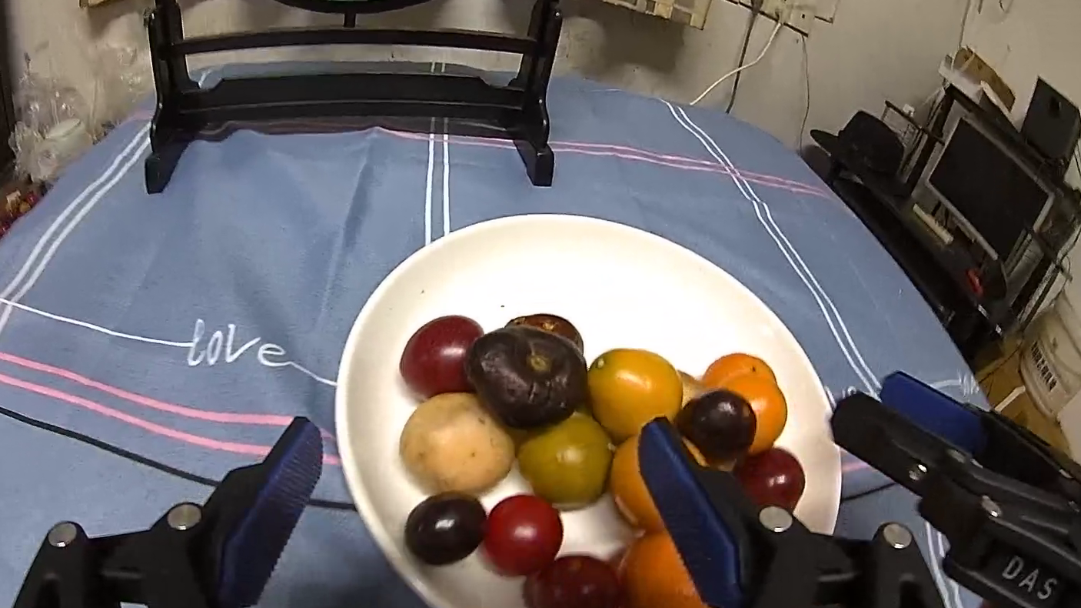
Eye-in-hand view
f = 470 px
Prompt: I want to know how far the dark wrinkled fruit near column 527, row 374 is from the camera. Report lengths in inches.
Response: 6.7 inches.

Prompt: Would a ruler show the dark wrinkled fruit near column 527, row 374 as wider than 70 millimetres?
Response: No.

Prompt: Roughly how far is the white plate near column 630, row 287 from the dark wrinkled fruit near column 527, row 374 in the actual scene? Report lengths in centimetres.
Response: 14.4 centimetres.

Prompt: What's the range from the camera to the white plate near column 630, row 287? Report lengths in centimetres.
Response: 28.6 centimetres.

